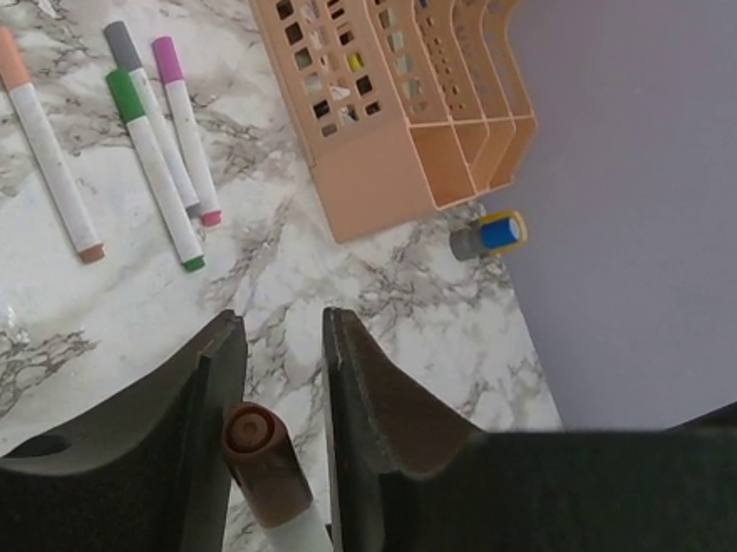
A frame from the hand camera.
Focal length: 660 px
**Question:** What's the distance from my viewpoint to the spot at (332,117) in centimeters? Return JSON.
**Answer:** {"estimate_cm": 48.6}

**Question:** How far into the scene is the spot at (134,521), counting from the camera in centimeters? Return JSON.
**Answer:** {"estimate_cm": 6.0}

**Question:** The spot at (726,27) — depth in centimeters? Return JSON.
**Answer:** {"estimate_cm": 65.0}

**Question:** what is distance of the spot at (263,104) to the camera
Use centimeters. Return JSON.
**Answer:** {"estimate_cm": 47.8}

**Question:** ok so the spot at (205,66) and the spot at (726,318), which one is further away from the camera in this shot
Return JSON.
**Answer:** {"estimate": "spot at (726,318)"}

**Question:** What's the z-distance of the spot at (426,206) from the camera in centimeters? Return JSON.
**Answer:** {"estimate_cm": 46.4}

